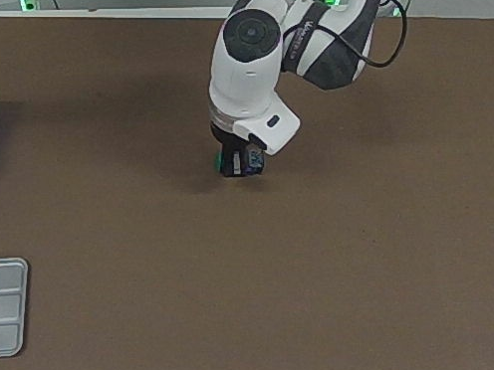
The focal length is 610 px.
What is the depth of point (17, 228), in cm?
96.6
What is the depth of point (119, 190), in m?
1.007
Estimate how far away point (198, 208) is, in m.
0.993
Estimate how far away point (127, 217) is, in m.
0.979
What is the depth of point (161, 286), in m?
0.914
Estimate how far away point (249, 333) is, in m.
0.876
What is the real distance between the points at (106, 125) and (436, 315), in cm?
60.7
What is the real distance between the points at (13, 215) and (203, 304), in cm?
33.4
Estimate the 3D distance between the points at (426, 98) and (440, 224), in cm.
26.4
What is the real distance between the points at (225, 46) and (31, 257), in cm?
45.2
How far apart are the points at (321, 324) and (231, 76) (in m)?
0.399
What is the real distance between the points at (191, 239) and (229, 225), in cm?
6.6
